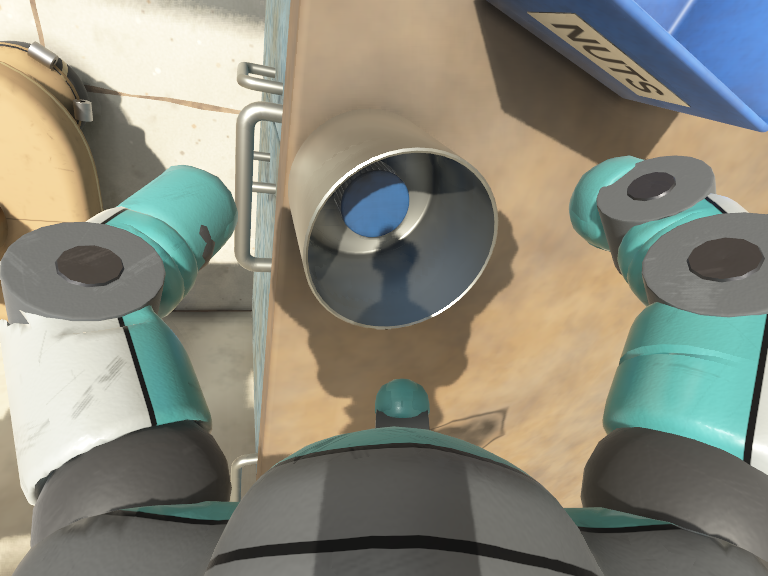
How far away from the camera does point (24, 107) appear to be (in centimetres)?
60.2

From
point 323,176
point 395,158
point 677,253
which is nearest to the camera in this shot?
point 677,253

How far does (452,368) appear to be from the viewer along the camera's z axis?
11.13 inches

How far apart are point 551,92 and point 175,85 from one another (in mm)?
918

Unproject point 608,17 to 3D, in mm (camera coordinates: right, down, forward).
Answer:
(64, -77, 112)

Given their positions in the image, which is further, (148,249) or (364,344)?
(364,344)

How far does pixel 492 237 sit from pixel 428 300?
3.8cm

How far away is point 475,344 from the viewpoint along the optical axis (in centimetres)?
27.5

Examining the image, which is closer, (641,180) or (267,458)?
(641,180)

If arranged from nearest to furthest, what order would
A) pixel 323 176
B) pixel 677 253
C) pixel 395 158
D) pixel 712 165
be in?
1. pixel 677 253
2. pixel 323 176
3. pixel 395 158
4. pixel 712 165

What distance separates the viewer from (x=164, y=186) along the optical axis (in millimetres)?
91

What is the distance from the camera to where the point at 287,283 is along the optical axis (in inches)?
8.01

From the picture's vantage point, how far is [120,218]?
0.079 meters

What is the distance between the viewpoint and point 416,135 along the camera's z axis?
13.3 cm

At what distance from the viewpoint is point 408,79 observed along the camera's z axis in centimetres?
16.4

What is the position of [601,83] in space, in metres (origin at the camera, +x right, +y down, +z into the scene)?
(0.105, -0.099, 0.189)

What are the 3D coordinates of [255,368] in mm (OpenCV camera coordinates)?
(-274, 171, 837)

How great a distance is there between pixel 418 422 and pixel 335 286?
2.53 inches

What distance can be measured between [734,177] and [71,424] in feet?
1.132

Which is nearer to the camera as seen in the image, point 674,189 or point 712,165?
point 674,189

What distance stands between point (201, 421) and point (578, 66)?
208 mm

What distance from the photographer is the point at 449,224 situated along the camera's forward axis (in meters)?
0.179

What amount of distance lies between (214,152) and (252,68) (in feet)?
1.746
